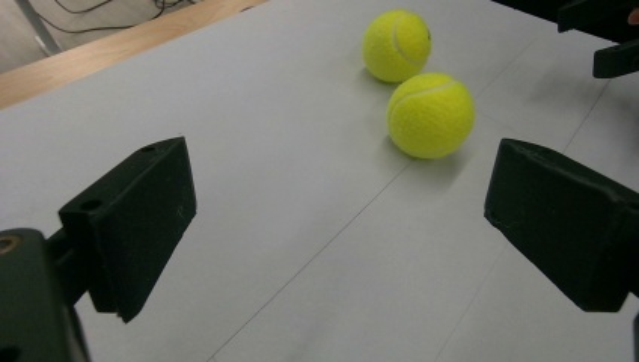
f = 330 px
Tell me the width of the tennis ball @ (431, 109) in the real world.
6.2 centimeters.
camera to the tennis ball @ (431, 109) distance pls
23.0 centimeters.
